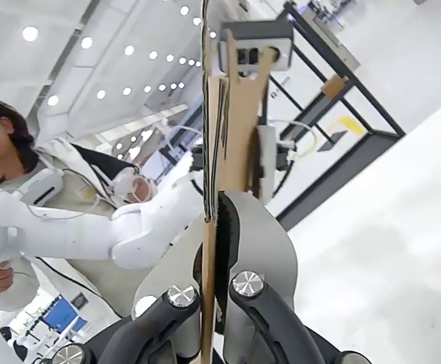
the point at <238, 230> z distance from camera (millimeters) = 107
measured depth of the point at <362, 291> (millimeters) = 392
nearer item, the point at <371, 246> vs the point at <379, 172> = point at <371, 246>
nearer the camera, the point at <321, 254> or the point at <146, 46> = point at <321, 254>
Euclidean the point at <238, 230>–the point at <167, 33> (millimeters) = 6248
